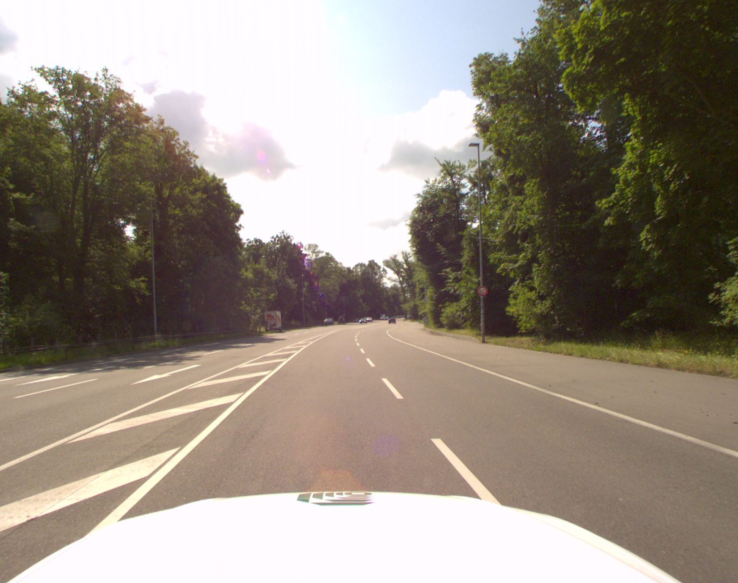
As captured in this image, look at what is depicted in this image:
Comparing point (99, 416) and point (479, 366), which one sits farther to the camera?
point (479, 366)

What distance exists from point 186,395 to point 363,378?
4.42m

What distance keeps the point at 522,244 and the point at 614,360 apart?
13961 millimetres

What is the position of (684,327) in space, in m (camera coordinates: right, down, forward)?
(13.47, 1.59, 21.02)

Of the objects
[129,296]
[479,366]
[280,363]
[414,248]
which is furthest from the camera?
[414,248]

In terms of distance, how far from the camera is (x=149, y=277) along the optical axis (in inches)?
1326

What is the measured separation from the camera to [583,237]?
24.7 meters

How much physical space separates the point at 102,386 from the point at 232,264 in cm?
2979

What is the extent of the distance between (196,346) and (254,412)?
851 inches

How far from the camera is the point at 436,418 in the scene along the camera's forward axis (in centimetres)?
697

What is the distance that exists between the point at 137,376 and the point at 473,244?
3316 cm

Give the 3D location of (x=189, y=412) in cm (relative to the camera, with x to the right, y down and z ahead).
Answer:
(-303, 200, 729)

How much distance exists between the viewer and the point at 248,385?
10436 millimetres

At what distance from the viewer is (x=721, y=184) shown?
1607 centimetres

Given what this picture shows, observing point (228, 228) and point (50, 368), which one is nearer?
point (50, 368)

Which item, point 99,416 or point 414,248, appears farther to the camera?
point 414,248

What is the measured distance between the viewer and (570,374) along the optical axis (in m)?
12.3

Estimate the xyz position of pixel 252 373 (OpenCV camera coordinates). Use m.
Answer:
(-3.35, 2.31, 12.59)

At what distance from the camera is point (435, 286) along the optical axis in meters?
52.0

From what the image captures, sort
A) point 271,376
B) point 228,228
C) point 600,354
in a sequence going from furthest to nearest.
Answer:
1. point 228,228
2. point 600,354
3. point 271,376

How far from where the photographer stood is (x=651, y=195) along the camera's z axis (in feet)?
54.8

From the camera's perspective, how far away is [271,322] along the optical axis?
5188 centimetres

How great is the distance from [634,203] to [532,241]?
5.80 metres
